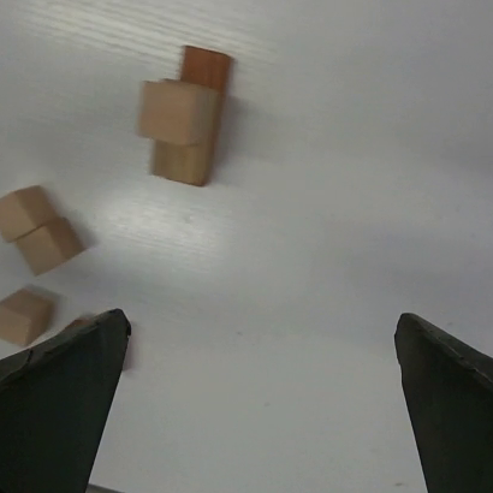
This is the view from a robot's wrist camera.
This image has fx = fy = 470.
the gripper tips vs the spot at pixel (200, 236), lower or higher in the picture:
Lower.
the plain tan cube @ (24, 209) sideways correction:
17.6 cm left.
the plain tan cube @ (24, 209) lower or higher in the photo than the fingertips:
Higher.
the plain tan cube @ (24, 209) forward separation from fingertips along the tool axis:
16.1 cm.
